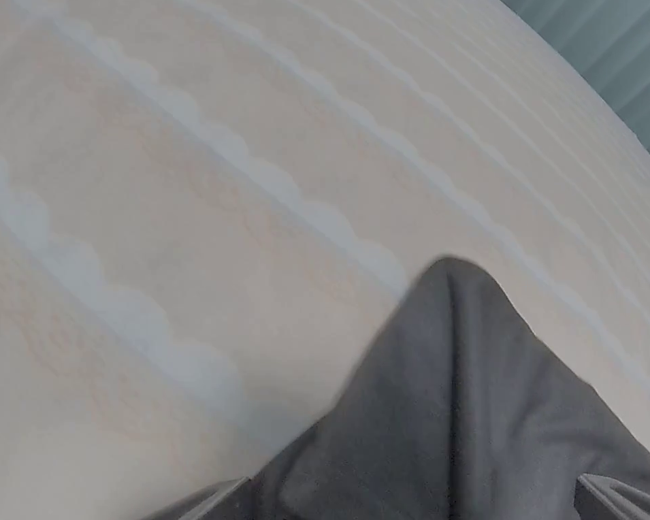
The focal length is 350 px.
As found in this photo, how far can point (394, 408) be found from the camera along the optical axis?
0.11 metres

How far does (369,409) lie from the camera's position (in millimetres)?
105

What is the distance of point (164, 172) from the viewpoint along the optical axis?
132 millimetres

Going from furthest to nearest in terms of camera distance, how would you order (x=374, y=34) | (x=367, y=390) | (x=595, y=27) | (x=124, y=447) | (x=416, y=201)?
1. (x=595, y=27)
2. (x=374, y=34)
3. (x=416, y=201)
4. (x=367, y=390)
5. (x=124, y=447)

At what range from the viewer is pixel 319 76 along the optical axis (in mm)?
200

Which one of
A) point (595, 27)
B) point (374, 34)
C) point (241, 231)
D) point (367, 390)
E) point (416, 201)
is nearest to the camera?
point (367, 390)

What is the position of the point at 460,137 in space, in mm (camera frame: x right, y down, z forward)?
(89, -86, 226)

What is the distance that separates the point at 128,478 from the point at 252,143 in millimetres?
130

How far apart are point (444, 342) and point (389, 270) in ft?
0.12

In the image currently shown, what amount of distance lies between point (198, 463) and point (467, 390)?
9.3cm

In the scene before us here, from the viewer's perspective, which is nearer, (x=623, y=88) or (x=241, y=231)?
(x=241, y=231)

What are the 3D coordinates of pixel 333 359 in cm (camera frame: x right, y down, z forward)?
(0.2, 3.3, 11.6)

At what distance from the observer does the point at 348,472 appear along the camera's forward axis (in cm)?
9.1

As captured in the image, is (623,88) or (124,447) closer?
(124,447)

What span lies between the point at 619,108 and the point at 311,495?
4.816 feet

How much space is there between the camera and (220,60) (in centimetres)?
17.7

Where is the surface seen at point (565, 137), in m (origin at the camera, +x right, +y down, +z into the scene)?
(0.268, -0.153, 0.341)

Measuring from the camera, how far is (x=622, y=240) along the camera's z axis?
271 millimetres

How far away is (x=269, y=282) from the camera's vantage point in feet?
0.40

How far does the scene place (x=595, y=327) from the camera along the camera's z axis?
7.12 inches

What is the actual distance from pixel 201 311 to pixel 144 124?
0.279 ft

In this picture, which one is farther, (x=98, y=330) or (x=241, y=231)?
(x=241, y=231)

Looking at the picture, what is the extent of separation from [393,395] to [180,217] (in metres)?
0.10
